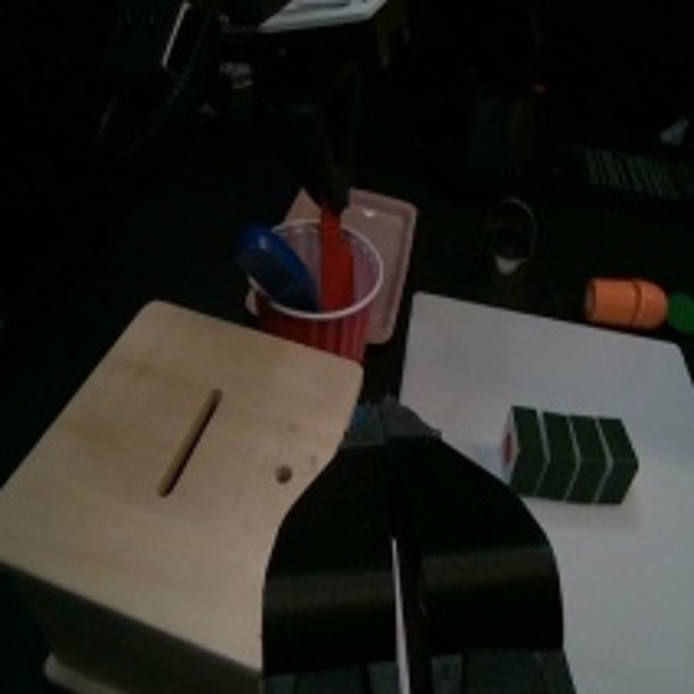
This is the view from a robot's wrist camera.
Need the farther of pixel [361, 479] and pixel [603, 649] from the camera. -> My answer is pixel [603, 649].
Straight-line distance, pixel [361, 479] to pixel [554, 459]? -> That's roughly 12.0in.
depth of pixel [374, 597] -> Maybe 2.8in.
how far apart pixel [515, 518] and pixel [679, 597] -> About 13.4in apart.
